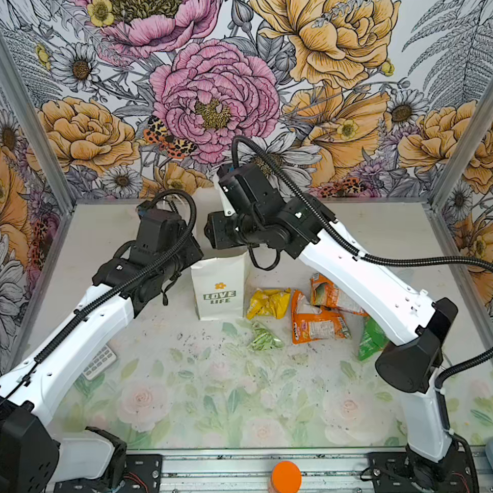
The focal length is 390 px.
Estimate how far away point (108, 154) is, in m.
1.15
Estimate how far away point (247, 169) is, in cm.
55.9
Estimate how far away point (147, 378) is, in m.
0.88
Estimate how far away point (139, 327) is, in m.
0.96
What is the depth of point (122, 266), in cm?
57.0
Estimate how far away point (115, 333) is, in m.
0.53
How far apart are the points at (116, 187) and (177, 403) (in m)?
0.71
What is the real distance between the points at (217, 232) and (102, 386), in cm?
48.2
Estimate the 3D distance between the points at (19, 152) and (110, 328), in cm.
71.3
